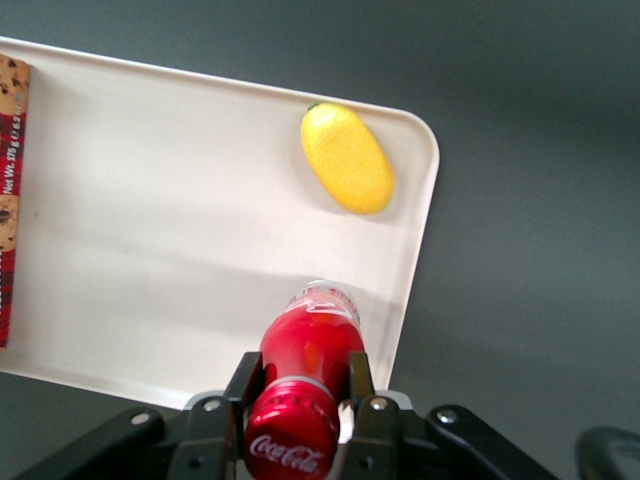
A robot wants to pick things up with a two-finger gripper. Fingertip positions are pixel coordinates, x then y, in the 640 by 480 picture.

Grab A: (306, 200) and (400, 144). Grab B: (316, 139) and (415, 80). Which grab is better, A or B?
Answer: A

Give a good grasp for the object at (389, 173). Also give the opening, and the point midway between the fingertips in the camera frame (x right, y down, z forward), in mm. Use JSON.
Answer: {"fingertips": [[305, 186], [384, 133]], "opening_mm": 68, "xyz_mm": [14, -58, 279]}

